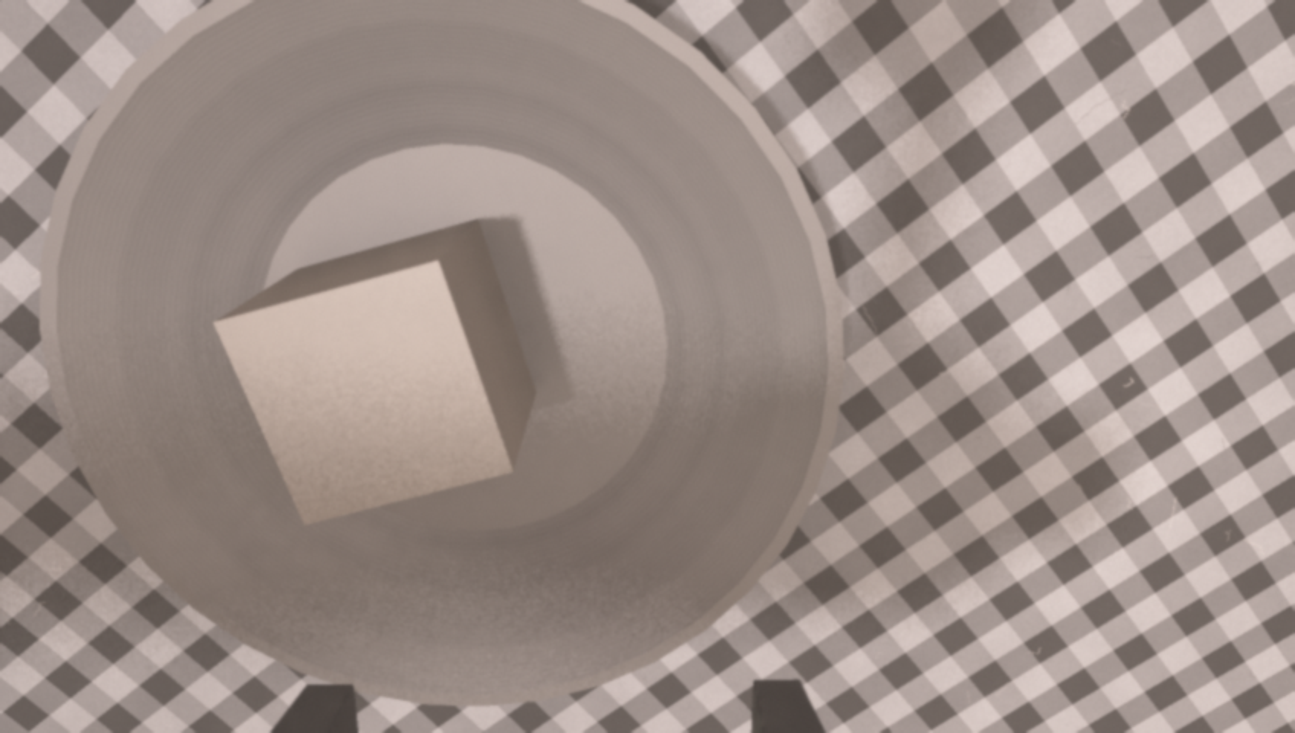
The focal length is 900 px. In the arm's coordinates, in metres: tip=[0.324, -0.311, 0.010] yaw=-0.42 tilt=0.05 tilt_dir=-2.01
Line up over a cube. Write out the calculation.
Cube: pixel (385, 373)
Where the gripper would land: (583, 487)
Error right in the picture ≈ -0.029 m
Error up in the picture ≈ 0.041 m
Picture right, in the arm's axes = (cos(yaw), sin(yaw)) = (cos(-0.42), sin(-0.42)) = (0.913, -0.408)
Picture up, in the arm's axes = (-sin(yaw), cos(yaw)) = (0.408, 0.913)
Move = error right · picture right + error up · picture up = -0.029 · (0.913, -0.408) + 0.041 · (0.408, 0.913) = (-0.010, 0.049) m
New position = tip + move = (0.324, -0.311) + (-0.010, 0.049) = (0.314, -0.262) m
Distance to move = √((-0.010)² + 0.049²) = 0.050 m
Lined up already (within 0.02 m)? 0.050 ≥ 0.02, so no
